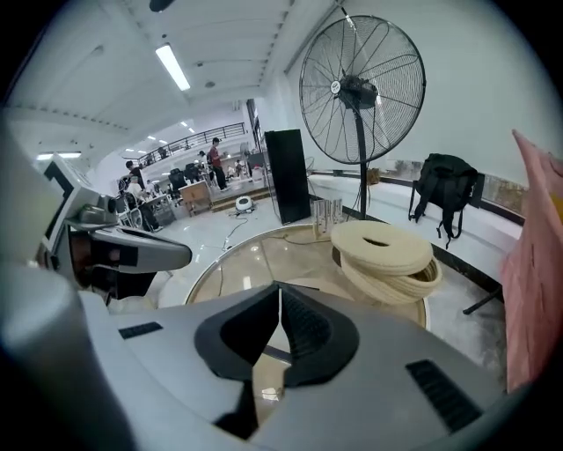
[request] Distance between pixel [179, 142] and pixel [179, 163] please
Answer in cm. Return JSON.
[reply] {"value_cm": 67}
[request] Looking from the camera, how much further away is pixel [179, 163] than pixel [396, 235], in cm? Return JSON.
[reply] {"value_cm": 313}
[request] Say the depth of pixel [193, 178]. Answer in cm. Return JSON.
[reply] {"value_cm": 353}
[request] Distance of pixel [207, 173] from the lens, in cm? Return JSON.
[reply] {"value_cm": 353}
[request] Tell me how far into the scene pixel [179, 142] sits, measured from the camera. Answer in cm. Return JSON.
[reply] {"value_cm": 314}
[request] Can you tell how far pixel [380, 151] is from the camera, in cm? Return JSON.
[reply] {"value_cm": 47}
